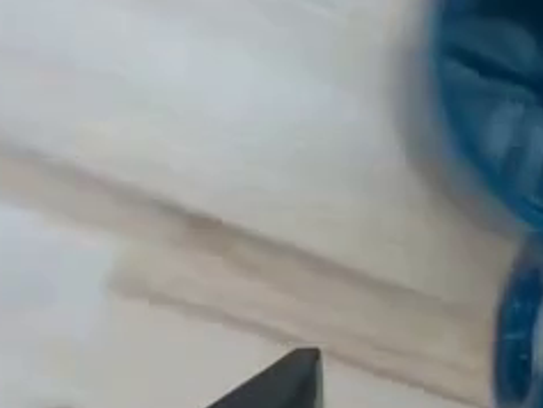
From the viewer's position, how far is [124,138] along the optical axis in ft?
0.89

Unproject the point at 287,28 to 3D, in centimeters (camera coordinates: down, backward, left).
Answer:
(-6.1, -26.7, -0.7)

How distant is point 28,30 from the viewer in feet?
0.90

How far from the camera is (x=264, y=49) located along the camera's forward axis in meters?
0.27

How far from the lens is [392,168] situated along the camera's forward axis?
0.26m

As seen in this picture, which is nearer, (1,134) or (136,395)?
(1,134)

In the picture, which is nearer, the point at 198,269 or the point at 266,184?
the point at 266,184

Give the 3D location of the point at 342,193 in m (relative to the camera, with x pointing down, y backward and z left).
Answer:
(-0.004, -0.263, -0.026)

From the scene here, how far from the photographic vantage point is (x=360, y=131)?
10.36 inches

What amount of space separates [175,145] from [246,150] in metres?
0.02

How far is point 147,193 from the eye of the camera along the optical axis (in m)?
0.27

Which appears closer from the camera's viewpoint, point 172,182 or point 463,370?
point 172,182

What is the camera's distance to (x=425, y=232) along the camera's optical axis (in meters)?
0.26

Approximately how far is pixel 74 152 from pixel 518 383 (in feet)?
0.55

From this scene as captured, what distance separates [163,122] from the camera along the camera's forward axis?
0.27 metres

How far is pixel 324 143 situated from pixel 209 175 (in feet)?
0.14

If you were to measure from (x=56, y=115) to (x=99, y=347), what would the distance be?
95mm

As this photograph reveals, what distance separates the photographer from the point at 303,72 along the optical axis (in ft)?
0.87

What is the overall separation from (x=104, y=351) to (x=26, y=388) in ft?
0.11

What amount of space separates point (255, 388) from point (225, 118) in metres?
0.18

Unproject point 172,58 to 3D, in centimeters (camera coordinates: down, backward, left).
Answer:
(-5.0, -26.9, 3.2)
